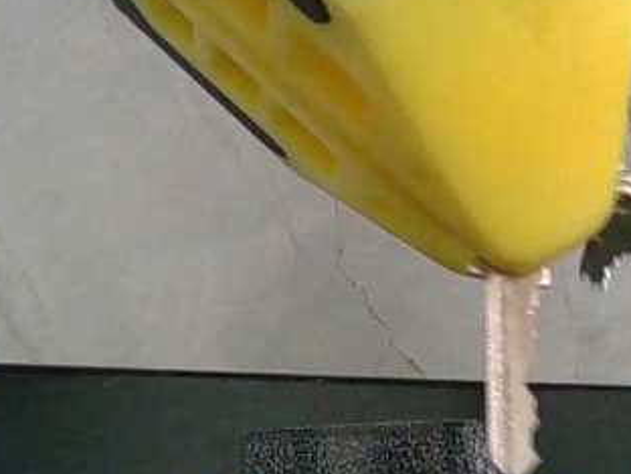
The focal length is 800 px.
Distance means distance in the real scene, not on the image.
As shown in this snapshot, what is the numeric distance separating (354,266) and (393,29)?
0.759 feet

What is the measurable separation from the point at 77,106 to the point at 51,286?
0.262 feet

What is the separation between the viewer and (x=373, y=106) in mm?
77

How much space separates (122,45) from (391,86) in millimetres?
302

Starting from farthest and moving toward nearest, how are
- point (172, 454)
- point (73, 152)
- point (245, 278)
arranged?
point (73, 152)
point (245, 278)
point (172, 454)

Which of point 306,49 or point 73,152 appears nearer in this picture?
point 306,49

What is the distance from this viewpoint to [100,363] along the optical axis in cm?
29.9

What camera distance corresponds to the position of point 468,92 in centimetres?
7.3

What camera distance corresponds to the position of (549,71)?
75mm

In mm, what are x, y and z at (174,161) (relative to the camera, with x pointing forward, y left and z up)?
(326, 56, 31)

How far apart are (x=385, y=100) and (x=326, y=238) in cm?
23.0

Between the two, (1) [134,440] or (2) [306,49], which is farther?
(1) [134,440]

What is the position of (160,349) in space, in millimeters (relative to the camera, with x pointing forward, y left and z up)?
(297, 56, -41)

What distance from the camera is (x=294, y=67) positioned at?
84mm

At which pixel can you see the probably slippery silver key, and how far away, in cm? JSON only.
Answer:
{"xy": [508, 379], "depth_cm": 8.0}

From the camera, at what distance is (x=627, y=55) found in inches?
3.03

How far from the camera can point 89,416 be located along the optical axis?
4.38 inches

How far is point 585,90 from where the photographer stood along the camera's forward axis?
0.077 m
